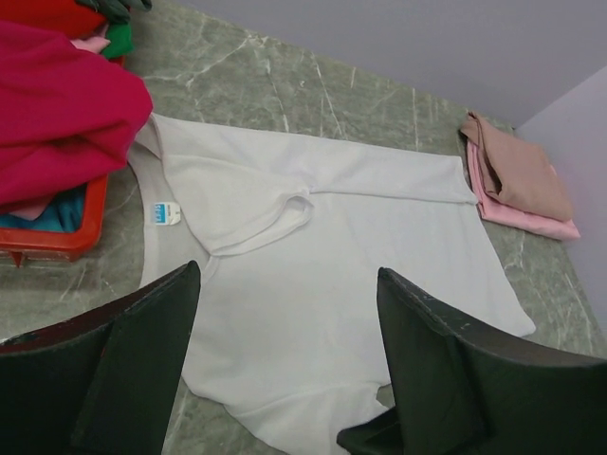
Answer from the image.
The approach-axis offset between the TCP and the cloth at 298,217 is 24.0 cm.
